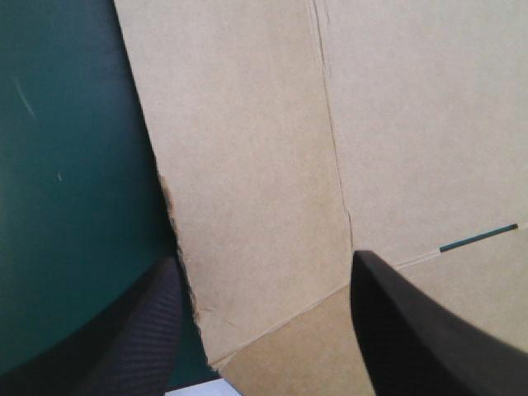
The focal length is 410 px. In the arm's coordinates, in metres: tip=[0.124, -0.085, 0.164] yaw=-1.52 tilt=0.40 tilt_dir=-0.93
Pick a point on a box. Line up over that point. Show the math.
Box: at (248, 124)
Spot straight below the gripper: (205, 219)
Gap right in the image ≈ 0.024 m
Gap up in the image ≈ 0.046 m
Image right, in the arm's axes = (cos(yaw), sin(yaw)) = (cos(-1.52), sin(-1.52)) = (0.051, -0.999)
Image up, in the arm's axes = (-sin(yaw), cos(yaw)) = (0.999, 0.051)
Move = gap right × image right + gap up × image up = 0.024 × (0.051, -0.999) + 0.046 × (0.999, 0.051) = (0.047, -0.022) m
Goal = tip + move = (0.124, -0.085) + (0.047, -0.022) = (0.171, -0.107) m
Distance to move = √(0.047² + (-0.022)²) = 0.052 m
Lined up before moving (within 0.02 m)? 0.052 ≥ 0.02, so no
